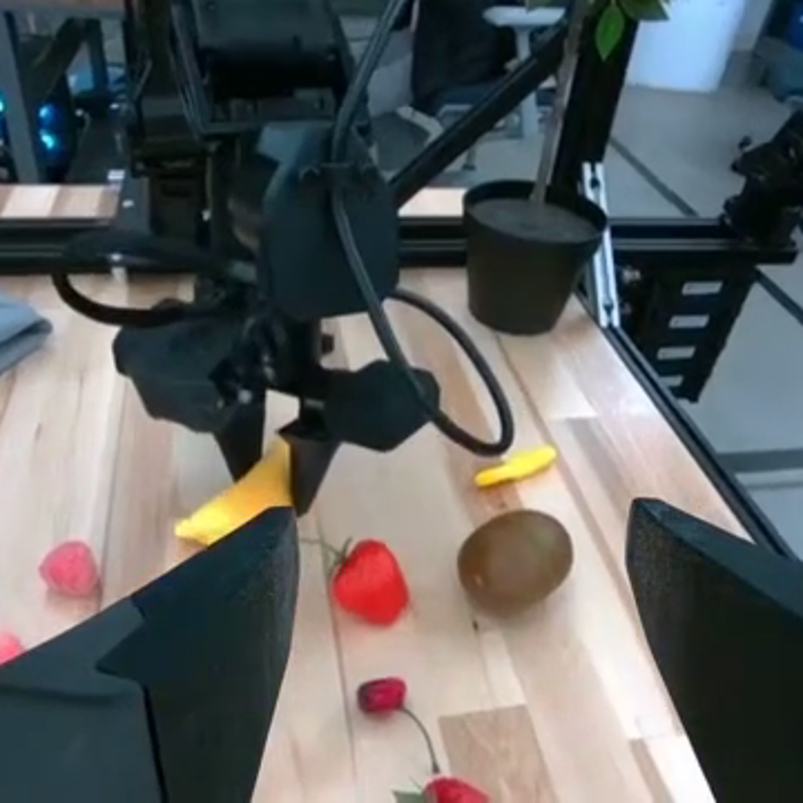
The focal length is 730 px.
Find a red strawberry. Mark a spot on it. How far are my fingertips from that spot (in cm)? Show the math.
Where the fingertips would meet: pixel (460, 535), depth ~ 11.0 cm
Red strawberry: pixel (369, 581), depth ~ 38.0 cm
Forward = object depth - fingertip depth = 38.0 - 11.0 = 27.0 cm
Right of the fingertips ~ -2.3 cm
Down from the fingertips ~ 7.1 cm
Straight-line distance = sqrt(forward**2 + right**2 + down**2) = sqrt(27.0**2 + (-2.3)**2 + 7.1**2) = 28.0 cm
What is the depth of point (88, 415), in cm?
49.9
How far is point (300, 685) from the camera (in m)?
0.361
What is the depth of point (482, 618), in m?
0.403
